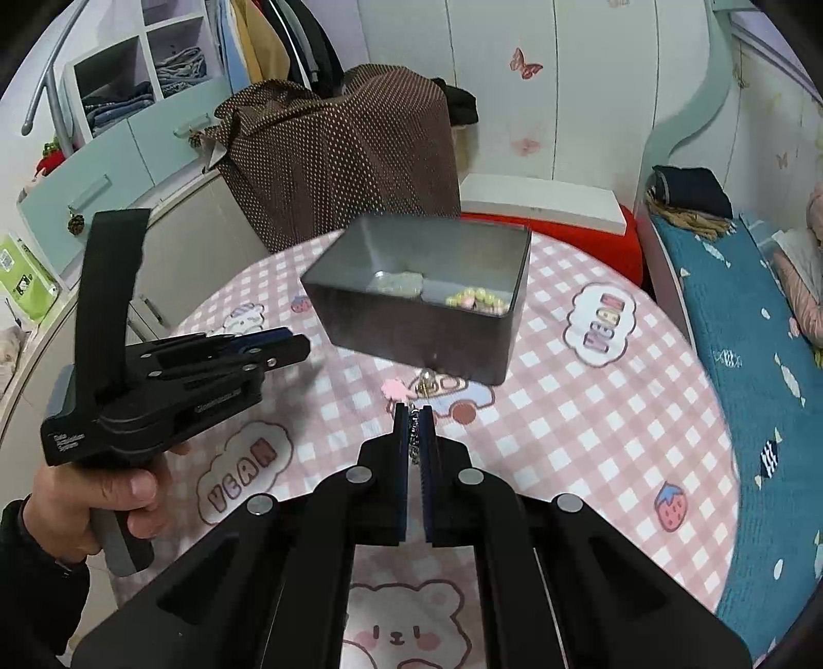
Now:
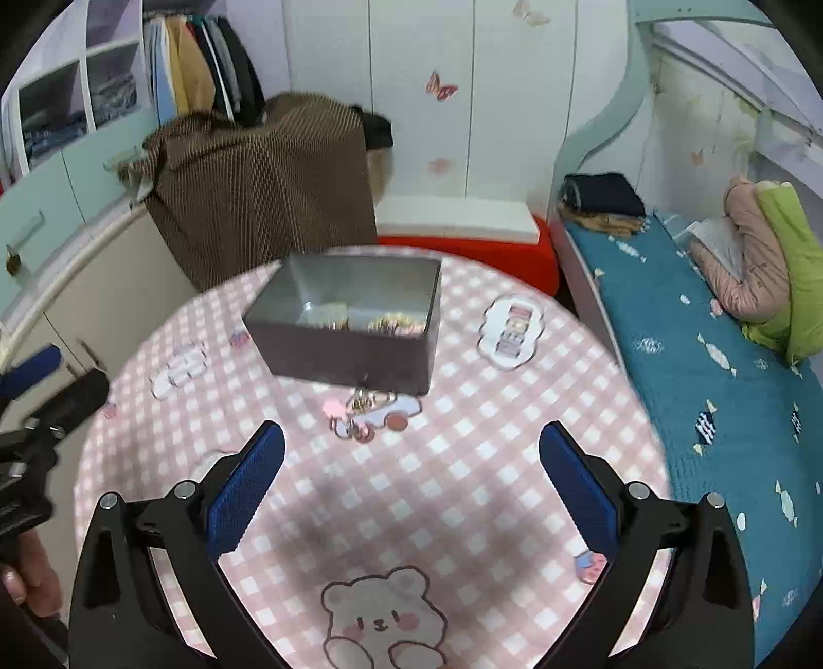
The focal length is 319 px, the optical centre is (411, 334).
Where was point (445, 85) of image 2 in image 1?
[529, 63]
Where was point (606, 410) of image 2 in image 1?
[692, 429]
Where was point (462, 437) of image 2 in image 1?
[534, 440]
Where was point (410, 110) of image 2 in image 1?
[495, 87]
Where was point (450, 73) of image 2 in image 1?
[534, 51]
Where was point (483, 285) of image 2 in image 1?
[573, 269]
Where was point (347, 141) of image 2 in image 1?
[431, 112]
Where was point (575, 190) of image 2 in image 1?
[663, 183]
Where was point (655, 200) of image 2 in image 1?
[742, 202]
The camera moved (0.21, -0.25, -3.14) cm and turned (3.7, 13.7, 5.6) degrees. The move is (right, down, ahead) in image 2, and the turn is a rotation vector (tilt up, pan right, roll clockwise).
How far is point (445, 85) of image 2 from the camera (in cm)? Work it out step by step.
Same point in image 1: (529, 63)
Lens distortion: too large to triangulate
Estimated depth ≈ 94.0 cm
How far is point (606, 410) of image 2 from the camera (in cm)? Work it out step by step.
Same point in image 1: (692, 429)
Lens distortion: too large to triangulate
Estimated depth ≈ 21.9 cm
